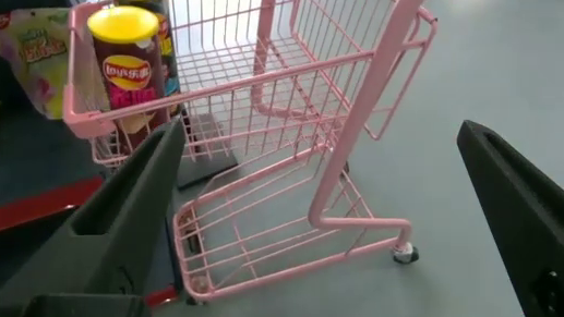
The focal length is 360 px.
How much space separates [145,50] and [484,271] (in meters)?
1.090

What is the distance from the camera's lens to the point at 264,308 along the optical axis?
3.267 feet

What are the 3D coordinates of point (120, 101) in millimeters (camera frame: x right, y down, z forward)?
(-189, -66, 420)

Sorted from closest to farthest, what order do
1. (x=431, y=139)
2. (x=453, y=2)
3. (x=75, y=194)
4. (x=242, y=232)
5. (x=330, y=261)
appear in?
(x=75, y=194), (x=330, y=261), (x=242, y=232), (x=431, y=139), (x=453, y=2)

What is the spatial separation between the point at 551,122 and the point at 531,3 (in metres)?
0.981

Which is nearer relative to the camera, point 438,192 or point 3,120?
point 3,120

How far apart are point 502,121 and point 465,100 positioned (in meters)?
0.165

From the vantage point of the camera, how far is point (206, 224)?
1106mm

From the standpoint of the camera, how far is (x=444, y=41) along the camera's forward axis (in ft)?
5.741

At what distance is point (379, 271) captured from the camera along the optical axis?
1.054 m

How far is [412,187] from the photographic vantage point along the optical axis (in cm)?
122.7

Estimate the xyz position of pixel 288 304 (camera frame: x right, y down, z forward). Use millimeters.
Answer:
(18, 403, 1001)

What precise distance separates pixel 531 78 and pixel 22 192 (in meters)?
1.877

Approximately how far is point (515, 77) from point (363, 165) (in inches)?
35.47

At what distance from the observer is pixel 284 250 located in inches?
41.61

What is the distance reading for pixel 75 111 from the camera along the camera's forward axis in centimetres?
41.9

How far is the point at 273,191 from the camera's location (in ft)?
3.950

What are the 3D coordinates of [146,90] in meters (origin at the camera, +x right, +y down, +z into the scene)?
(-0.157, -0.078, 0.415)

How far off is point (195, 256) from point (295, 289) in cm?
29.6

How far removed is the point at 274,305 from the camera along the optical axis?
3.286ft

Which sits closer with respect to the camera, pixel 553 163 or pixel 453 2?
pixel 553 163

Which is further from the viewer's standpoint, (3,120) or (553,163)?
(553,163)

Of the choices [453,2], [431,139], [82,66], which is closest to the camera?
[82,66]
